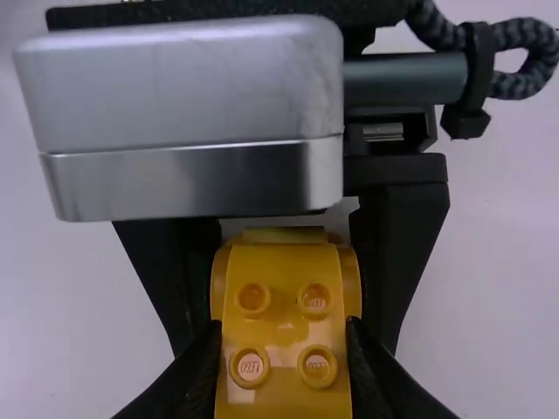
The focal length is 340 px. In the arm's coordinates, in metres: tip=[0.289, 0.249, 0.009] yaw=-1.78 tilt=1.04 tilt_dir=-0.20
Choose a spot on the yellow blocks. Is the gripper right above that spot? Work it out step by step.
Yellow blocks: pixel (286, 336)
Where the gripper would land: (283, 339)
Error right in the image ≈ 0.000 m
Error up in the image ≈ -0.002 m
Image right, in the arm's axes = (cos(yaw), sin(yaw)) = (cos(-1.78), sin(-1.78)) = (-0.208, -0.978)
Image up, in the arm's axes = (-sin(yaw), cos(yaw)) = (0.978, -0.208)
Move = error right × image right + error up × image up = 0.000 × (-0.208, -0.978) + (-0.002) × (0.978, -0.208) = (-0.002, 0.000) m
New position = tip + move = (0.289, 0.249) + (-0.002, 0.000) = (0.287, 0.249) m
Length of the move = √((-0.002)² + 0.000²) = 0.002 m
Lined up (within 0.02 m)? 0.002 < 0.02, so yes
